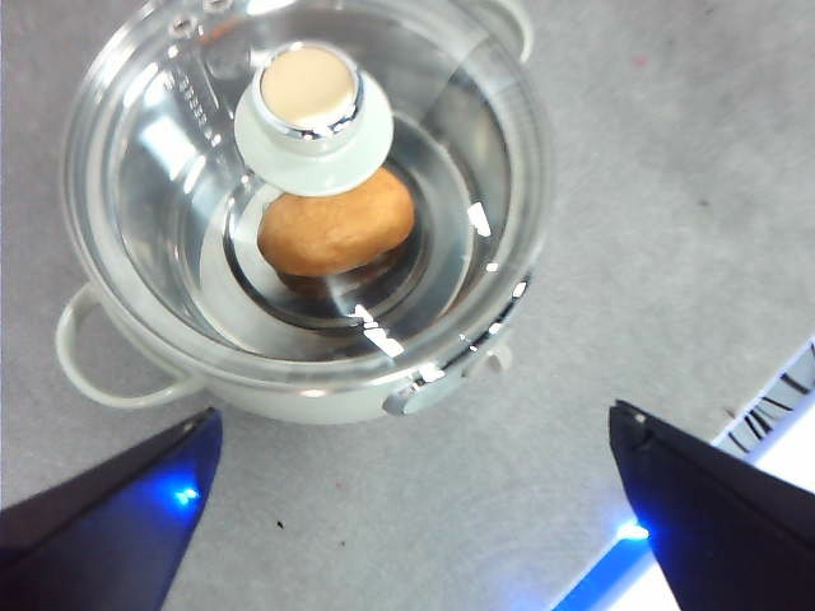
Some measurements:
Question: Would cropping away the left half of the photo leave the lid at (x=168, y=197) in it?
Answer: no

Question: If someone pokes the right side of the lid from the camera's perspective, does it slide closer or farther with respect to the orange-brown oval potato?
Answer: farther

